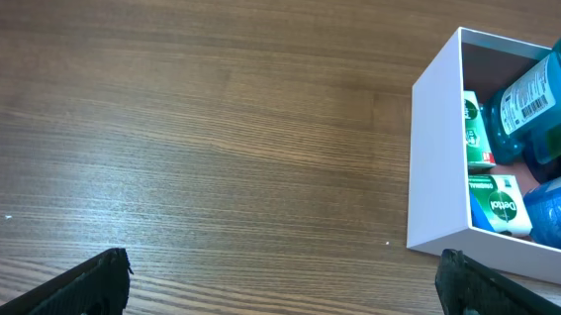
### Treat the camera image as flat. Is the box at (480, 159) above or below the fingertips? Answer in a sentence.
In the camera image, the box at (480, 159) is above the fingertips.

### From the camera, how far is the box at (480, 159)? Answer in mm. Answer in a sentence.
Measured from the camera, the box at (480, 159) is 311 millimeters away.

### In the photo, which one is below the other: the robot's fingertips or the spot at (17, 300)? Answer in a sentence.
The spot at (17, 300) appears below the robot's fingertips in the photo.

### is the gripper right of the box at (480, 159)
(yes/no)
No.

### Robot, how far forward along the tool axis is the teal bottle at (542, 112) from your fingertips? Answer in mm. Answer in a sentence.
The approach depth from the fingertips to the teal bottle at (542, 112) is about 189 millimeters.

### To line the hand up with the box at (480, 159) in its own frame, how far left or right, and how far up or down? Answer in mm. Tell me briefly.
Go 191 millimeters right and 72 millimeters down.

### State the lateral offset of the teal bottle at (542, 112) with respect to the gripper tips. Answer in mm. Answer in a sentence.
With respect to the gripper tips, the lateral displacement of the teal bottle at (542, 112) is 222 millimeters right.

